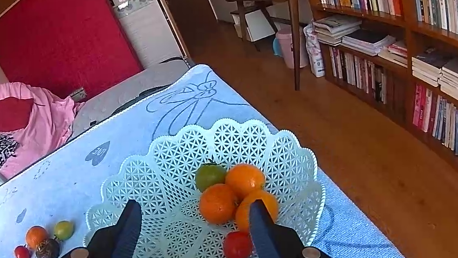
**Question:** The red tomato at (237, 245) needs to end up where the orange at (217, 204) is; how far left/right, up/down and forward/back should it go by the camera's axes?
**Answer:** Left 15mm / up 28mm / forward 29mm

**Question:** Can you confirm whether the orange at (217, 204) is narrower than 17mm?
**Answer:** No

